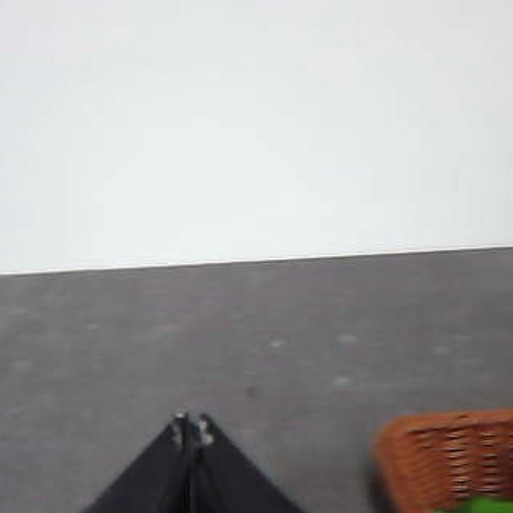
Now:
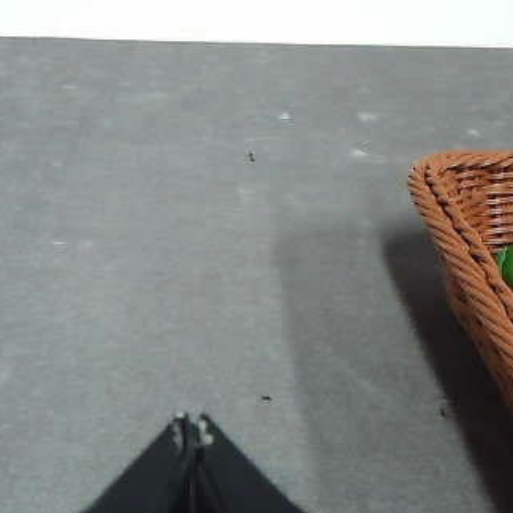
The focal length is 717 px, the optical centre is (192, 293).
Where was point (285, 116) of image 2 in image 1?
[277, 343]
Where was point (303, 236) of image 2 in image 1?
[299, 479]
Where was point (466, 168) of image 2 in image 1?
[424, 431]
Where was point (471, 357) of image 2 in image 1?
out of view
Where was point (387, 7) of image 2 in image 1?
[359, 225]
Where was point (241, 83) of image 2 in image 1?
[239, 308]
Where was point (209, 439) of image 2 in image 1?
on the gripper
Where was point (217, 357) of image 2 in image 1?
out of view
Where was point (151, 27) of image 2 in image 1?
[158, 257]
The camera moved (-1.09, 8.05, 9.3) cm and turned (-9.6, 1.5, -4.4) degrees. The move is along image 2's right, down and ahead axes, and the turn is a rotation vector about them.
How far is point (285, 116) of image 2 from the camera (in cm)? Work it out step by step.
Match in image 1: (277, 343)
Lens distortion: small
Corrected for the turn = (277, 343) rotated by (9.6, -1.5, 4.4) degrees = (259, 228)
Disparity in y = 228 − 116 = 112 px
Pixels from centre = 228 − 293 = -65 px
Depth = (focal length × move down − pixels from centre × move ahead) / disparity = (717 × 8.05 − (-65) × 9.3) / 112 = (5771.85 − (-604.5)) / 112 = 6376.35 / 112 = 56.9 cm
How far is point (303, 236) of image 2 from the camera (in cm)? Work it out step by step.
Match in image 1: (299, 479)
Lens distortion: small
Corrected for the turn = (299, 479) rotated by (9.6, -1.5, 4.4) degrees = (267, 361)
Disparity in y = 361 − 236 = 125 px
Pixels from centre = 361 − 293 = 68 px
Depth = (focal length × move down − pixels from centre × move ahead) / disparity = (717 × 8.05 − 68 × 9.3) / 125 = (5771.85 − 632.4) / 125 = 5139.45 / 125 = 41.1 cm
